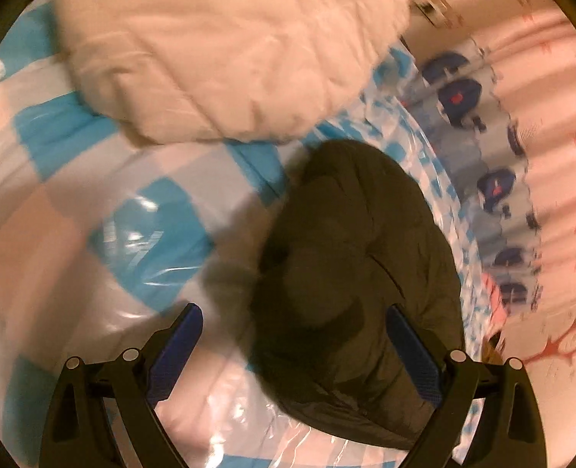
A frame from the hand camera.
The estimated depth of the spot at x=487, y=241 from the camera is 88 centimetres.
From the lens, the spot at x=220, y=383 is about 10 centimetres away.
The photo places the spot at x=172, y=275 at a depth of 10 centimetres.
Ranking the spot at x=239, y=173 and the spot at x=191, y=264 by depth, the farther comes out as the spot at x=239, y=173.
